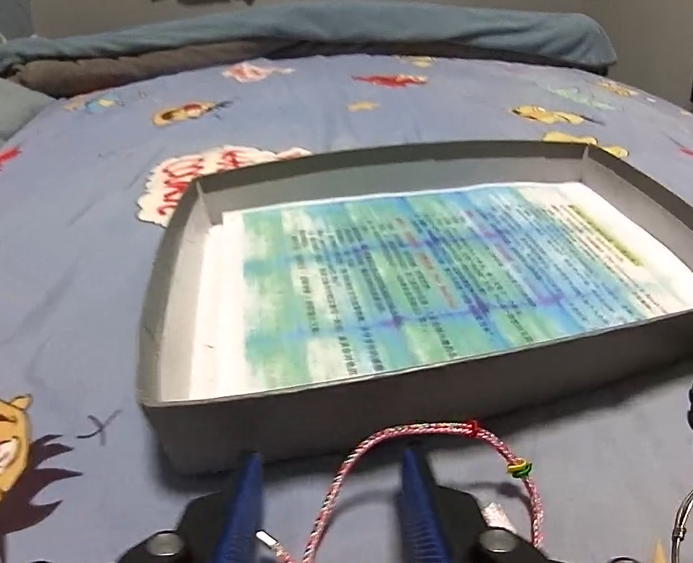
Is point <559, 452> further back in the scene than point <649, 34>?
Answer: nope
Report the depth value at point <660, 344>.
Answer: 5.5 in
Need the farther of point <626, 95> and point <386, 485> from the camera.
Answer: point <626, 95>
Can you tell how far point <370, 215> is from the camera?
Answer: 10.7 in
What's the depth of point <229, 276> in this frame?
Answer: 8.8 in
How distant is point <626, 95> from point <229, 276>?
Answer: 38.5 in
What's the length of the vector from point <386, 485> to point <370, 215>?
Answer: 7.1 in
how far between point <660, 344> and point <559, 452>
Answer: 2.5 in
